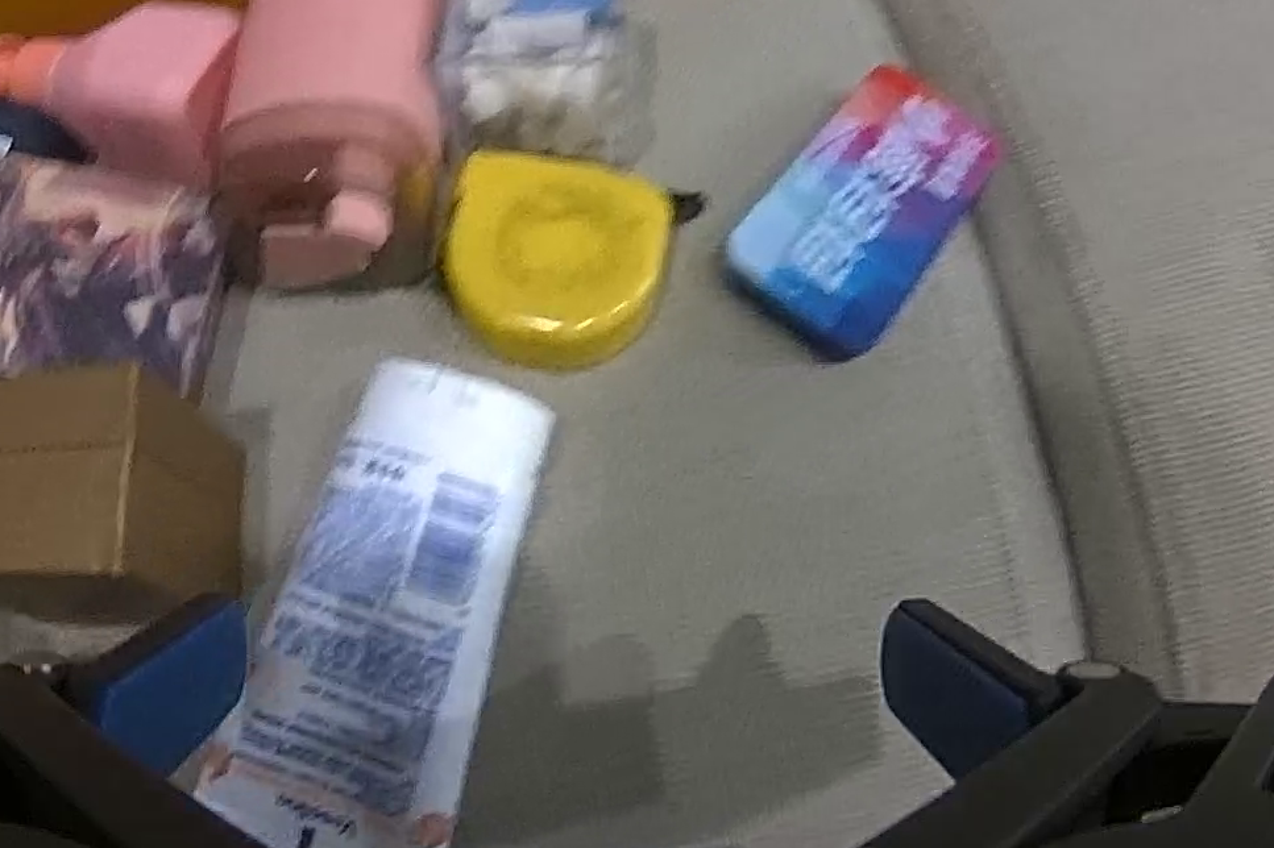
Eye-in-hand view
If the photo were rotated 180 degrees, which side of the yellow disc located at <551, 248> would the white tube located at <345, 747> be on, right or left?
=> right
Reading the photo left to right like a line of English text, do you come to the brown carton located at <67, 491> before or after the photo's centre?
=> before
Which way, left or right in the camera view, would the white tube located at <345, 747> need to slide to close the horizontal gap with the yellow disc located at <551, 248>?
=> right
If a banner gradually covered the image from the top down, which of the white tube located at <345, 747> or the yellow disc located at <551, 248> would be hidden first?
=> the yellow disc
